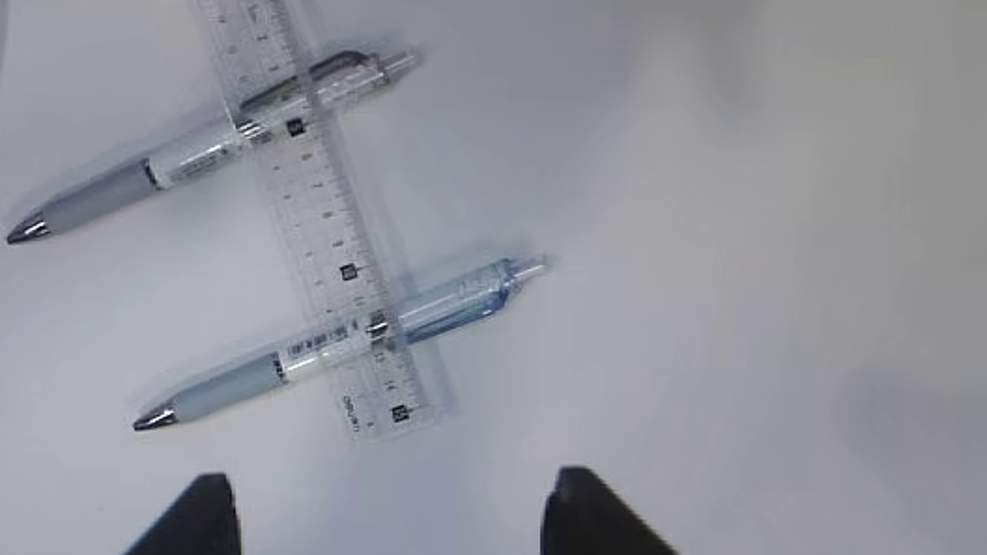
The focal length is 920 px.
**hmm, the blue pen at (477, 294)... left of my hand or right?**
Right, judging by the image.

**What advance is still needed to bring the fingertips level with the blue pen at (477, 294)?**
17.6 centimetres forward.

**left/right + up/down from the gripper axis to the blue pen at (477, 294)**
Move 3.4 centimetres right and 4.9 centimetres down.

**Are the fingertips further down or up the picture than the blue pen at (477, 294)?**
In the picture, the fingertips appear further down.

